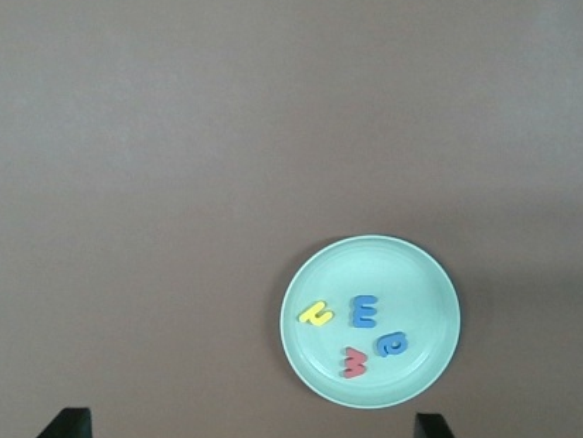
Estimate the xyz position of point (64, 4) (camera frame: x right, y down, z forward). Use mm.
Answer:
(-245, -230, 590)

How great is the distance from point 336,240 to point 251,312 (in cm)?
12.8

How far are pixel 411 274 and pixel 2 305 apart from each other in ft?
1.555

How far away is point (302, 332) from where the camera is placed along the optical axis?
623 mm

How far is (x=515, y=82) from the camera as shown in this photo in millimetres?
601

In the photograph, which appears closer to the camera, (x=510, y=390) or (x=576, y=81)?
(x=576, y=81)

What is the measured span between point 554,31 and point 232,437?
58.7 cm

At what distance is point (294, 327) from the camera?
2.028ft

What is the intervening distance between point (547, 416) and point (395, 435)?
0.181 metres

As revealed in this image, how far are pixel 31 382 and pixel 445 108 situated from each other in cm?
57.3

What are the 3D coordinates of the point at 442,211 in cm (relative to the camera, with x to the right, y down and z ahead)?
(17.0, -0.8, 61.7)

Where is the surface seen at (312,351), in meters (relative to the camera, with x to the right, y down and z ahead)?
(0.024, 0.152, 0.627)

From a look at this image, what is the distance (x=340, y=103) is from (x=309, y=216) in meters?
0.129

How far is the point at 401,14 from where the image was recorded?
0.593 m

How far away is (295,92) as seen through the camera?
23.70 inches

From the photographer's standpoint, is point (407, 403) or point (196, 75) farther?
point (407, 403)

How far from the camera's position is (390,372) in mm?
629

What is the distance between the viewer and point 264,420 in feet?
2.114

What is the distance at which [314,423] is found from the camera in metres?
0.645

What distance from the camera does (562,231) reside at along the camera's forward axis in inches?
24.40
